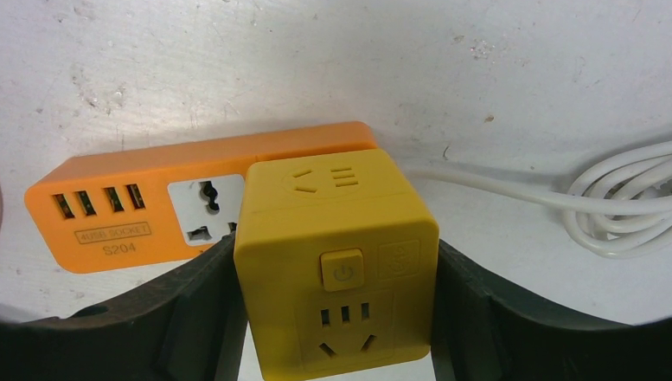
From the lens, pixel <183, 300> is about 8.2 cm away.
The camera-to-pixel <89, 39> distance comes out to 16.7 cm.
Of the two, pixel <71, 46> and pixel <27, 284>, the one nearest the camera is pixel <71, 46>.
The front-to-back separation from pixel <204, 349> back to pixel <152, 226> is 8.2 cm.
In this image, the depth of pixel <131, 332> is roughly 6.2 cm.
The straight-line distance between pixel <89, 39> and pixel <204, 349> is 15.0 cm.
